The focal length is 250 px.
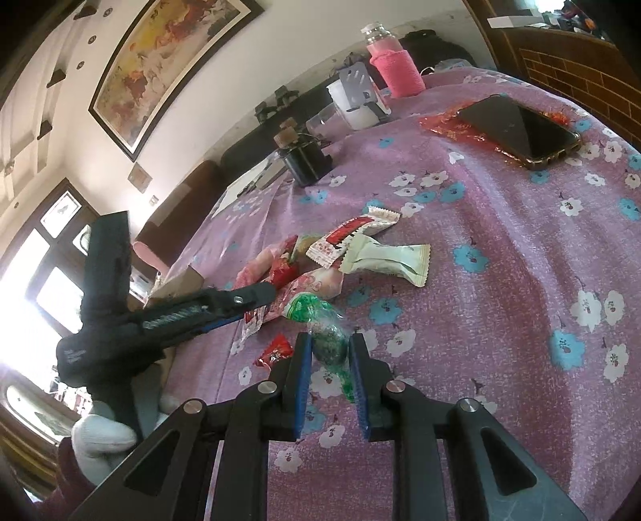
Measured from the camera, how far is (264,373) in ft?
0.580

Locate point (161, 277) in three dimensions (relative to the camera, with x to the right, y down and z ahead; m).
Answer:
(-1.802, 0.020, 2.251)

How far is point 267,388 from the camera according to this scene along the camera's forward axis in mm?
77

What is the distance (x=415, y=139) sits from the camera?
24.3 cm

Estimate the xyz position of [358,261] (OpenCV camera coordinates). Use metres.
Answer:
(0.021, -0.009, 0.164)

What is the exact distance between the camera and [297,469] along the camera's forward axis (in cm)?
11.1

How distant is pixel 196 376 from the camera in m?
0.227

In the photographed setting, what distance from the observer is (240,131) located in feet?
5.172

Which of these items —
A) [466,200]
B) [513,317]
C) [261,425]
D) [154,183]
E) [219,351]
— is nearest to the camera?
[261,425]

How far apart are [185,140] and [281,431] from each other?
7.665ft

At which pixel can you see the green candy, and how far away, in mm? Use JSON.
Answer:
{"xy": [327, 341], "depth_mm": 112}

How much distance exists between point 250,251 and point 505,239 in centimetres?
30.0

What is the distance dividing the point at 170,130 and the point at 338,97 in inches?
81.17

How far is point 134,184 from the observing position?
199.3 centimetres

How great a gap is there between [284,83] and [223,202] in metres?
1.242

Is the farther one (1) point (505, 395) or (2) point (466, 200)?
(2) point (466, 200)

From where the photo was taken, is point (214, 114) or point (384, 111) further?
point (214, 114)

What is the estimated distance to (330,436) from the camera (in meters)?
0.117
